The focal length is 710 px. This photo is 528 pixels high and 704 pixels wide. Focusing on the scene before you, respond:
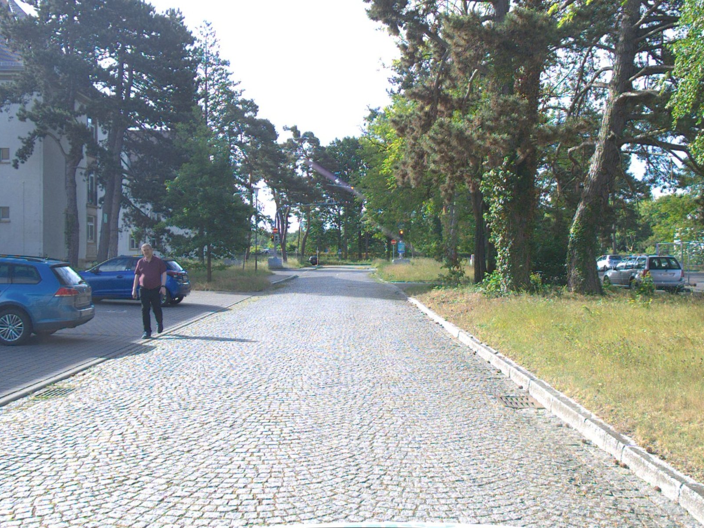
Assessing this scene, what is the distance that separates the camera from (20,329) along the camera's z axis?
40.7ft

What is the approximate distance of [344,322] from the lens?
16.2 m

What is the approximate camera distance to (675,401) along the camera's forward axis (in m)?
6.44

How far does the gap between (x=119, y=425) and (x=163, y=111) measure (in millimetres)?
36114

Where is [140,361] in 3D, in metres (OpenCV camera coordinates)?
(-3.12, 1.37, 10.54)

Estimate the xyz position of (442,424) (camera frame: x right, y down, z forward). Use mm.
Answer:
(845, 1426, 6632)

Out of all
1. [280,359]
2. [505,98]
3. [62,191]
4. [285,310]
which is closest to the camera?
[280,359]

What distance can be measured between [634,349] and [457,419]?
3259 millimetres

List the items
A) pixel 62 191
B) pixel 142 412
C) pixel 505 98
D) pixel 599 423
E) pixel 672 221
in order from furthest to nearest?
1. pixel 672 221
2. pixel 62 191
3. pixel 505 98
4. pixel 142 412
5. pixel 599 423

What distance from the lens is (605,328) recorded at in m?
11.0

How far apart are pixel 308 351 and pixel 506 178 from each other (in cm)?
997

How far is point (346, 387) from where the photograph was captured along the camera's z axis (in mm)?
8294

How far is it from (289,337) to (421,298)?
10.1 meters

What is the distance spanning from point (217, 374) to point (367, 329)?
581 centimetres

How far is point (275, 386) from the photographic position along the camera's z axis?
8.26 m

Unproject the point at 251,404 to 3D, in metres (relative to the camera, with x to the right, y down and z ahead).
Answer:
(-1.03, 1.38, 7.33)

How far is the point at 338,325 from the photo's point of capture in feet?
50.3

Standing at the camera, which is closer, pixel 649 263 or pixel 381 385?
pixel 381 385

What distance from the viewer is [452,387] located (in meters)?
8.60

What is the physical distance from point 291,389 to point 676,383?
405 cm

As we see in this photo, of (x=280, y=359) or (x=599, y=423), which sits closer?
(x=599, y=423)

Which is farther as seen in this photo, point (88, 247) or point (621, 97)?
point (88, 247)

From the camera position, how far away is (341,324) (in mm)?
15865
